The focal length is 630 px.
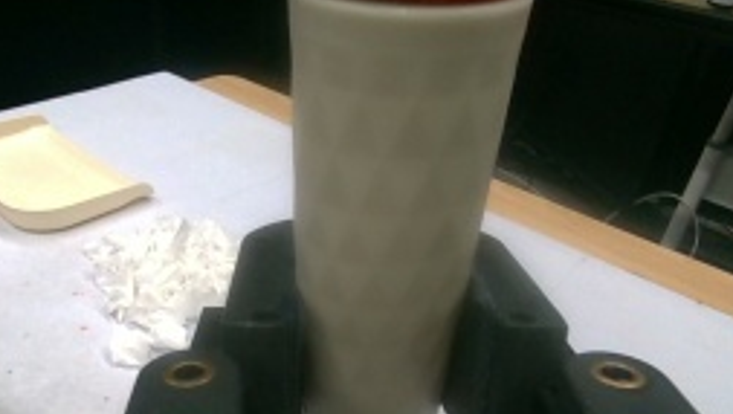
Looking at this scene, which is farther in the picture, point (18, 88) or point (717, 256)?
point (717, 256)

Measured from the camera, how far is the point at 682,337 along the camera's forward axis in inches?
16.24

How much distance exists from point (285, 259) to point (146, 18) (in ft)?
4.755

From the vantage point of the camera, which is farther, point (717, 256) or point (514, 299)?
point (717, 256)

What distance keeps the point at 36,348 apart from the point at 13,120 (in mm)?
302

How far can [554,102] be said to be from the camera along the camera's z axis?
205.4cm

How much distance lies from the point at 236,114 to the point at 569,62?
1.558m

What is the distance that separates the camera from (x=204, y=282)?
0.400 metres

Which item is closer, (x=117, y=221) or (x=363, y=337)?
(x=363, y=337)

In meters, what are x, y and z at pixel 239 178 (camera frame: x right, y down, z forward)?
(-0.109, -0.024, 0.535)

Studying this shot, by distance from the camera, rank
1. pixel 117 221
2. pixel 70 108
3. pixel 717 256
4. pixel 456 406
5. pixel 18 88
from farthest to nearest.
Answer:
pixel 717 256
pixel 18 88
pixel 70 108
pixel 117 221
pixel 456 406

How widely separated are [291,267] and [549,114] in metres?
2.101

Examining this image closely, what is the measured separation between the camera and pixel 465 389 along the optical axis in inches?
3.29

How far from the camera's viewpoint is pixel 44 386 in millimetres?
306

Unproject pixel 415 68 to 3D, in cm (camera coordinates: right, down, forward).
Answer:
(0.5, -1.4, 6.5)

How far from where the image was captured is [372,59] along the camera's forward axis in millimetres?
64

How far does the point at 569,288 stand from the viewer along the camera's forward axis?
0.445 meters

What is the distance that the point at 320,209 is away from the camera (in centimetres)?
7.5

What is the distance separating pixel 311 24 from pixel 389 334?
3.9cm

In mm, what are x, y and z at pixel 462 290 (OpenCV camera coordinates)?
(12, 11, 84)

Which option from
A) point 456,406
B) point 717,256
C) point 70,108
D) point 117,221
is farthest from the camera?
point 717,256

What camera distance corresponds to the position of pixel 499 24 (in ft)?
0.215

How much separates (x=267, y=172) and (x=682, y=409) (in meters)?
0.503
